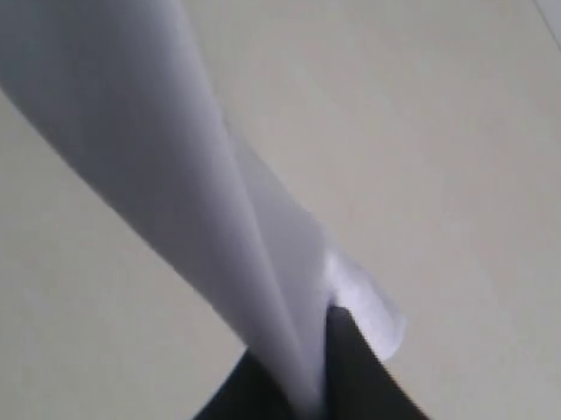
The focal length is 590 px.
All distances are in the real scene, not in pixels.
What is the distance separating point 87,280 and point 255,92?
0.157 m

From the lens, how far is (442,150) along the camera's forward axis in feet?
1.391

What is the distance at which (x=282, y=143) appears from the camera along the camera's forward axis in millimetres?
390

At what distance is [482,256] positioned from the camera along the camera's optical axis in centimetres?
42.5

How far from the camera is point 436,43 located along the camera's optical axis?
16.99 inches

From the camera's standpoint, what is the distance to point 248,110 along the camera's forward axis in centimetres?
38.5

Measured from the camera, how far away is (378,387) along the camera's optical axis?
8.6 cm

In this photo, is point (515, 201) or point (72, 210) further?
point (515, 201)

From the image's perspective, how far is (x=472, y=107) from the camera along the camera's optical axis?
0.435m

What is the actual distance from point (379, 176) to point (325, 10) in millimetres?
123

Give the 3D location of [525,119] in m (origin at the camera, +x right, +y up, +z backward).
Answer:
(0.191, 0.070, -0.448)

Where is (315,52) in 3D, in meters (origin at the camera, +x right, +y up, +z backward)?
(0.024, 0.109, -0.402)

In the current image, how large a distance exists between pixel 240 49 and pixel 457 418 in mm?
292

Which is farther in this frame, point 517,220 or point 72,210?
point 517,220

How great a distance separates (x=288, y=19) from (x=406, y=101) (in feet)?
0.336

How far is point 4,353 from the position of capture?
1.100 ft
